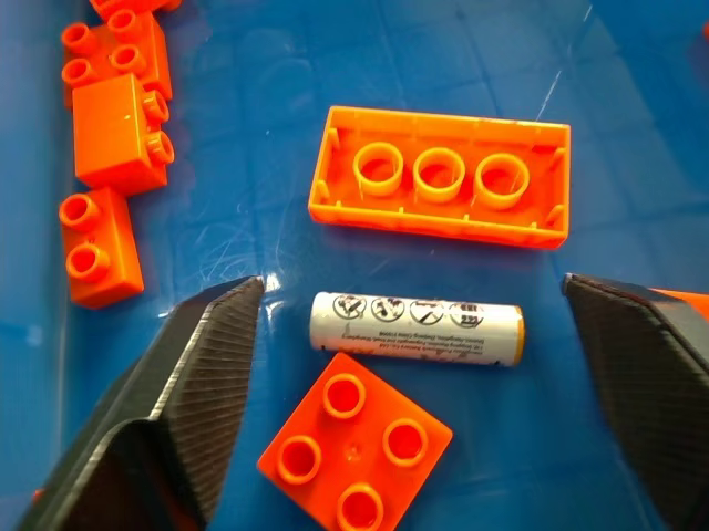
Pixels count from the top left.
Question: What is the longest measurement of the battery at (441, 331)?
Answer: Around 4.9 centimetres.

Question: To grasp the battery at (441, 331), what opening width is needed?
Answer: Around 1.3 centimetres.

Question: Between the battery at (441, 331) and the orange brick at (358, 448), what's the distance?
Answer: Around 3.1 centimetres.

